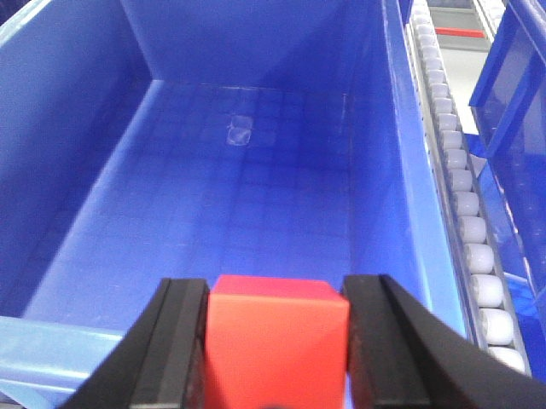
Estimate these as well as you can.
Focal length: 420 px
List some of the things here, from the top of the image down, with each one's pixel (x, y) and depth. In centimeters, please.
blue plastic bin: [508, 100]; 48.9 cm
blue plastic bin: [142, 142]; 53.3 cm
roller track: [491, 324]; 38.7 cm

